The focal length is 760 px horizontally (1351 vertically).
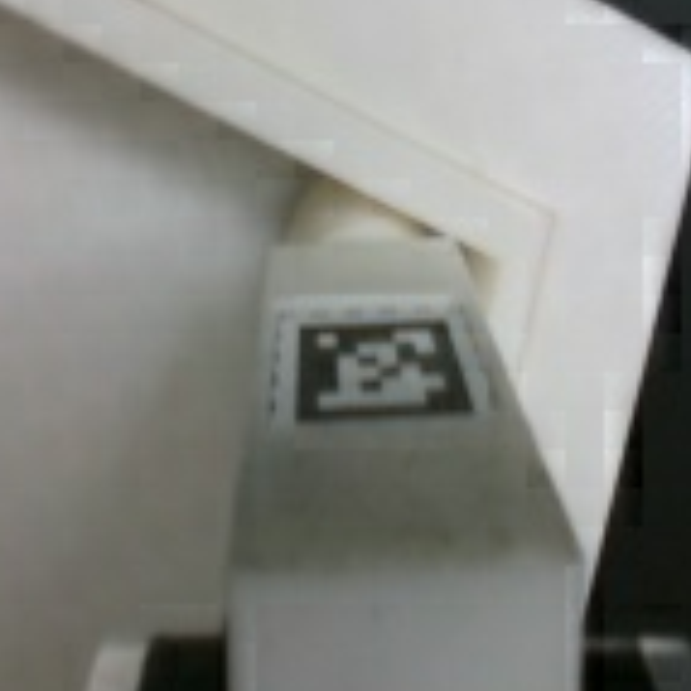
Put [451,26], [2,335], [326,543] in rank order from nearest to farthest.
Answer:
[326,543] < [451,26] < [2,335]

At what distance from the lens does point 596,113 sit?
0.124m

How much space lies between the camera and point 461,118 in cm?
12.3

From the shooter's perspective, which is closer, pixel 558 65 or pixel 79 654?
pixel 558 65

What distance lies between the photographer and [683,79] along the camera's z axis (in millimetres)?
124

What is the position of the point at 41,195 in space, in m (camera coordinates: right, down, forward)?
(-0.059, -0.016, 0.148)

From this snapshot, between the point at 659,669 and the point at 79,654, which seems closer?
the point at 659,669

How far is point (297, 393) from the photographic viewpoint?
0.084 meters

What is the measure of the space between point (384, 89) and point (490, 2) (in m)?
0.018

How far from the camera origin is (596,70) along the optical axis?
0.122 meters

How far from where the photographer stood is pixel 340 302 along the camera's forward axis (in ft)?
0.327

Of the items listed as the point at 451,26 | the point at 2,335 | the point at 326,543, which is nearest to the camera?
the point at 326,543

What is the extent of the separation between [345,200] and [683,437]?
0.086m

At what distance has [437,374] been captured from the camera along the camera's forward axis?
86 mm

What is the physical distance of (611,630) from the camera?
0.176m

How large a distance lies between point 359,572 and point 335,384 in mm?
21

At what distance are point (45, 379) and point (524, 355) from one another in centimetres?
9.5

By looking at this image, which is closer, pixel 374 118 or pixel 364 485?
pixel 364 485

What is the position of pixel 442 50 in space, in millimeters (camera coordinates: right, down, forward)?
(15, -26, 120)

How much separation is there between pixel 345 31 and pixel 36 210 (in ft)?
0.226

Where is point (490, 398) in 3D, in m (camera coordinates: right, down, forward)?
(0.016, 0.003, 0.083)

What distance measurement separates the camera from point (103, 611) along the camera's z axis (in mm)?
168

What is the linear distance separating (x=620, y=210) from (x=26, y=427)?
0.387 feet
